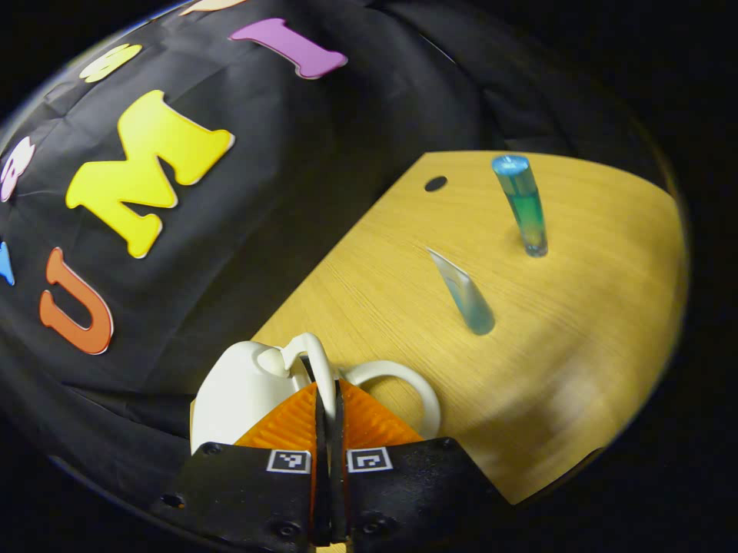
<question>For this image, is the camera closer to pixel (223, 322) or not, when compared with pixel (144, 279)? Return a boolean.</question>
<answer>False</answer>
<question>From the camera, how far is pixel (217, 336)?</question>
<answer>468 mm.</answer>
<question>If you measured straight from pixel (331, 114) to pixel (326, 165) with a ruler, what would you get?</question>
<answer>128 mm.</answer>
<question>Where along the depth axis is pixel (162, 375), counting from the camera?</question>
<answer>429 mm.</answer>
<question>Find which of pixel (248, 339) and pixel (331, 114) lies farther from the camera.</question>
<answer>Pixel (248, 339).</answer>
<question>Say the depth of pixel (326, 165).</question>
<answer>419 mm.</answer>
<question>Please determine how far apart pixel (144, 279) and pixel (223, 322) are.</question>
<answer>213 mm.</answer>
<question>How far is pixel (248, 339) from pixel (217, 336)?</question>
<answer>75 mm.</answer>
